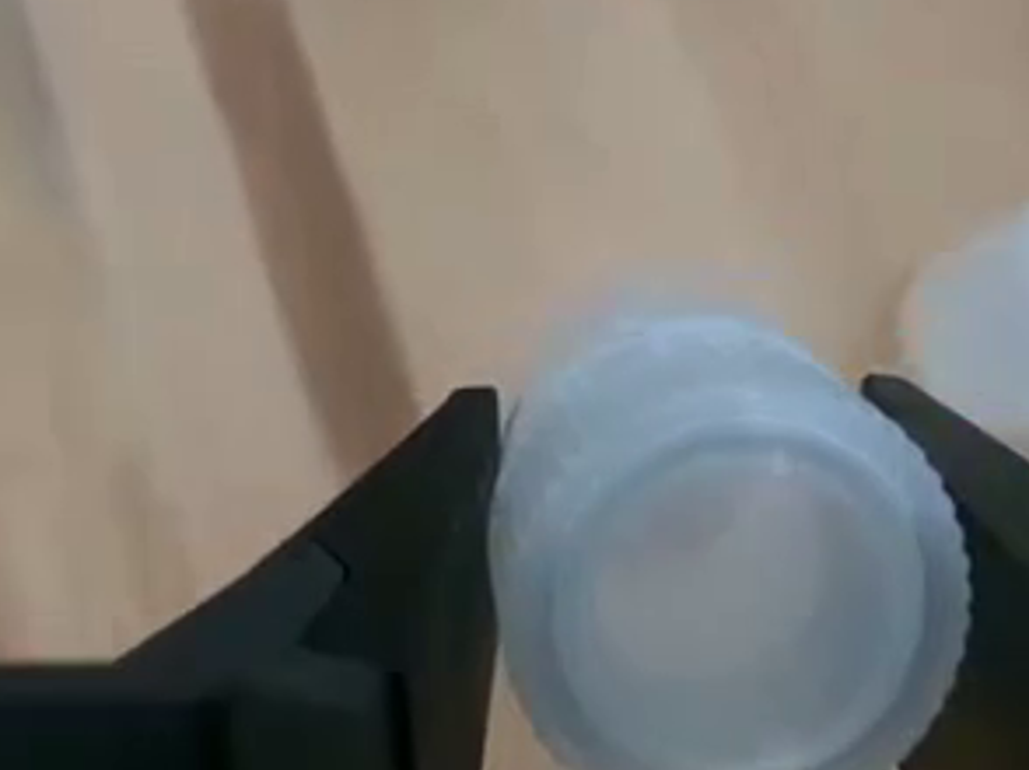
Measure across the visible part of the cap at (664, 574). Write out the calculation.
True size: about 3.3 cm
Edge pixels: (491, 574), (967, 574)
Apparent size = 967 - 491 = 476 px
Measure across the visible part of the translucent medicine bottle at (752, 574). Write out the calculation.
True size: about 3.3 cm
Edge pixels: (491, 574), (967, 574)
Apparent size = 967 - 491 = 476 px
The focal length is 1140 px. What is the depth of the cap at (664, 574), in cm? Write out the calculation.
Depth = focal length * true size / apparent size = 1140 * 3.3 / 476 = 7.9 cm
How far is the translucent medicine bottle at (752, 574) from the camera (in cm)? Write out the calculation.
Depth = focal length * true size / apparent size = 1140 * 3.3 / 476 = 7.9 cm
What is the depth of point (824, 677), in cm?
7.9
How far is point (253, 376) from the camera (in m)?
0.322
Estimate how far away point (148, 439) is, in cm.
31.5
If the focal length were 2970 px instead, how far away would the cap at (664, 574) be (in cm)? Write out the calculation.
Depth = focal length * true size / apparent size = 2970 * 3.3 / 476 = 20.6 cm
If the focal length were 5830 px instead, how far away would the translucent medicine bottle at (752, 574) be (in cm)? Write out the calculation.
Depth = focal length * true size / apparent size = 5830 * 3.3 / 476 = 40.4 cm
